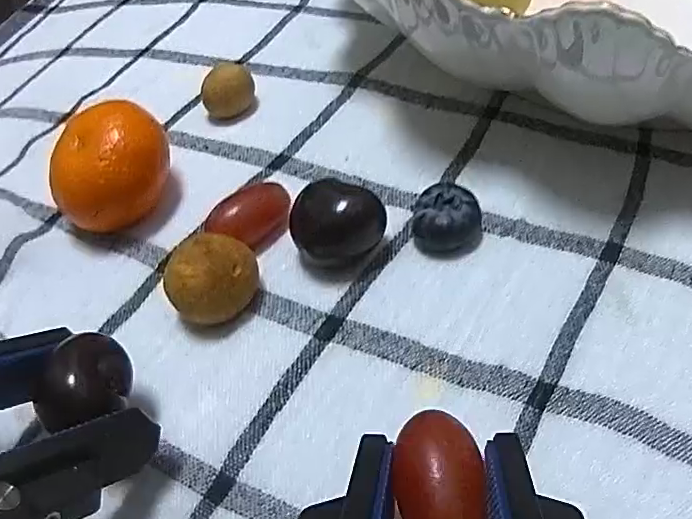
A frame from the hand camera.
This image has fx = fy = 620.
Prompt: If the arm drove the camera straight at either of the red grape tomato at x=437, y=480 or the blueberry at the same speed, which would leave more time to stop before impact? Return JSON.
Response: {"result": "the blueberry"}

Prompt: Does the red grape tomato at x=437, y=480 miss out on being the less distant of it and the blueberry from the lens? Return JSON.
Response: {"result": "no"}

